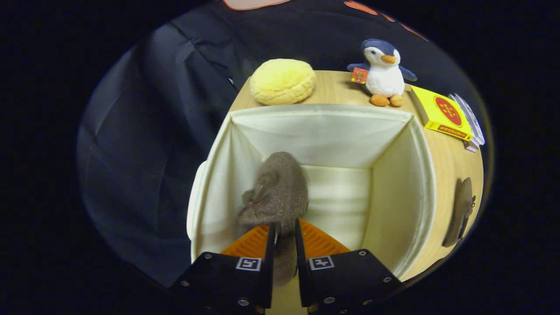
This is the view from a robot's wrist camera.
- By what amount is the spot at (369,162) deeper than the spot at (355,256)?
- Roughly 145 millimeters.
- By what amount is the spot at (174,165) deeper than the spot at (329,186)?
- Roughly 328 millimeters.
- Distance of the spot at (169,176) from the lens?
- Depth: 531 millimeters.
- From where this photo was taken, how far away is the spot at (173,149)?
- 557 millimeters or so.
- Please report the distance between the lens and the spot at (225,72).
- 545 millimeters or so.
- Using depth, how far is the spot at (173,149) from the spot at (355,256)?
- Looks like 789 millimeters.
- What's the 3D distance the spot at (329,186) to the spot at (369,162)?
- Best guess: 85 millimeters.
